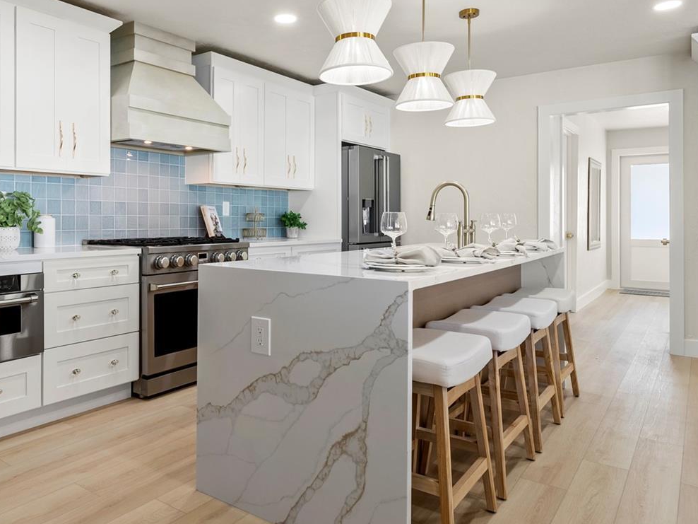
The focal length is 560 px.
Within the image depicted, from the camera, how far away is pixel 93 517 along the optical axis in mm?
2064

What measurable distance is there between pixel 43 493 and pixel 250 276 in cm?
123

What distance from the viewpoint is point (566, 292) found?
3.62 meters

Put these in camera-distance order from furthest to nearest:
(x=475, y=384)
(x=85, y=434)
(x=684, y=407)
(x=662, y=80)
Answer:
(x=662, y=80) > (x=684, y=407) > (x=85, y=434) > (x=475, y=384)

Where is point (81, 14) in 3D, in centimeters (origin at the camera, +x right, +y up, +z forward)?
(-161, 149, 312)

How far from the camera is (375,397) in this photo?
1.83 meters

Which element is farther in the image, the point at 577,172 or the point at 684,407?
the point at 577,172

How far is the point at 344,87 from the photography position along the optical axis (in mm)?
5178

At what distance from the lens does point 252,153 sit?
4.53m

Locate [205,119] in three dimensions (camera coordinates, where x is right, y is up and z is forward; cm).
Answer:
(-103, 102, 386)

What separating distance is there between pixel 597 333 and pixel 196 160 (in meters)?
4.01

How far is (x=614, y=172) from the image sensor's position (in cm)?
877

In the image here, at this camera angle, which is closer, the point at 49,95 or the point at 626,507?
the point at 626,507

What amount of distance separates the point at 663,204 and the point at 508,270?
5.79m

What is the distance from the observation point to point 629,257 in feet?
28.8

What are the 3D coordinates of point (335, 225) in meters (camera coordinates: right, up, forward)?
(-0.14, 0.35, 5.23)

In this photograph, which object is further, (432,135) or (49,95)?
(432,135)

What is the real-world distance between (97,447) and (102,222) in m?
1.66

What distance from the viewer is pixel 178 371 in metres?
3.54

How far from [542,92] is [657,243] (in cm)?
441

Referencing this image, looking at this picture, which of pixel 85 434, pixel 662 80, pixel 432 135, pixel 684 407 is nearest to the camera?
pixel 85 434

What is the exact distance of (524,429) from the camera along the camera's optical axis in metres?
2.89

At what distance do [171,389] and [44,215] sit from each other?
136 cm
